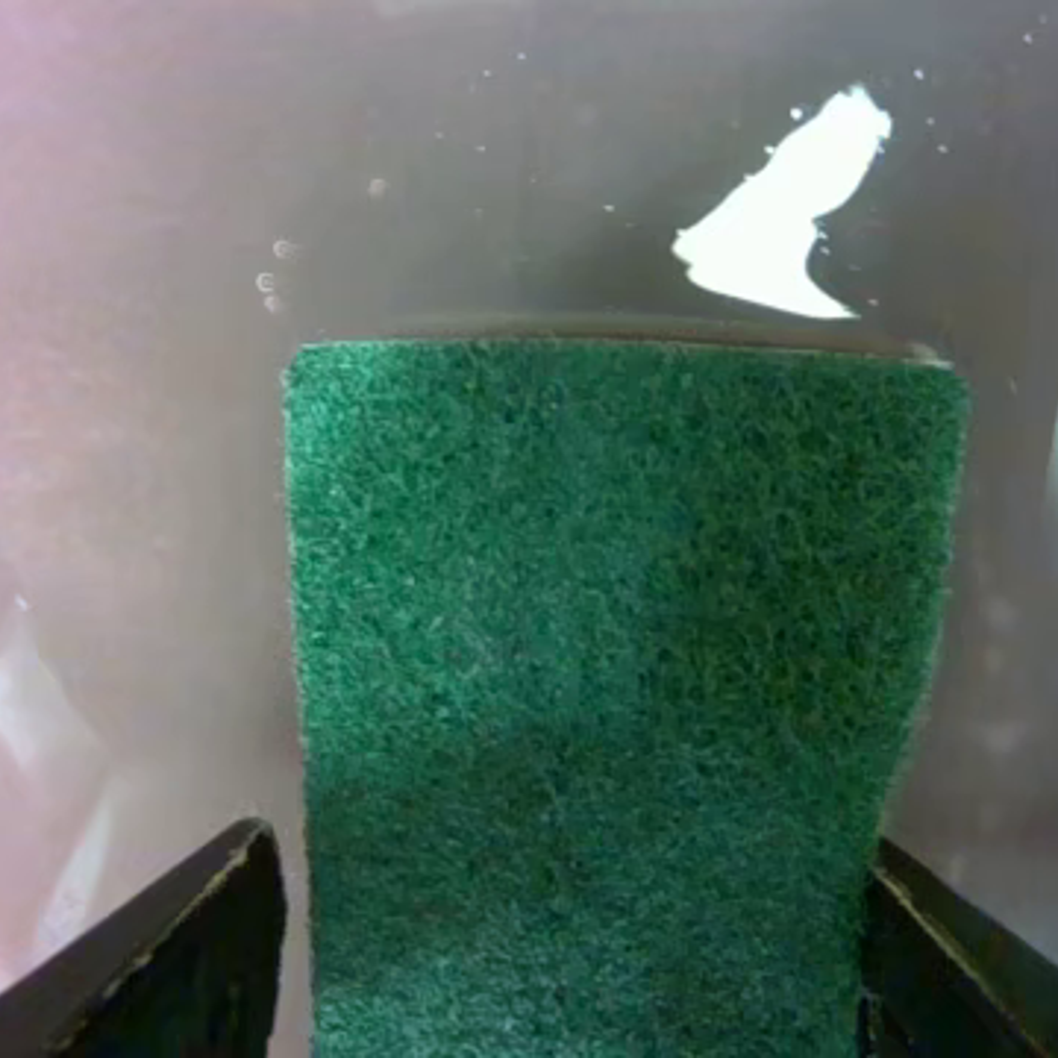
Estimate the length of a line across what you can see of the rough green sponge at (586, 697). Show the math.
Actual span ≈ 5.2 cm
Edges: (304, 697), (921, 697)
Span in pixels = 921 - 304 = 617 px
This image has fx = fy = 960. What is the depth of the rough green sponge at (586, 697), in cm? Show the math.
Distance from the camera = focal length × actual span / span in pixels = 960 × 5.2 / 617 = 8.1 cm
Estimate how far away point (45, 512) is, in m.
0.114
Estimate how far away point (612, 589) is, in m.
0.077
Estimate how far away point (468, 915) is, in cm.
8.2
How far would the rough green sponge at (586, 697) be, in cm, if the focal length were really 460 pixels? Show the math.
Distance from the camera = focal length × actual span / span in pixels = 460 × 5.2 / 617 = 3.9 cm
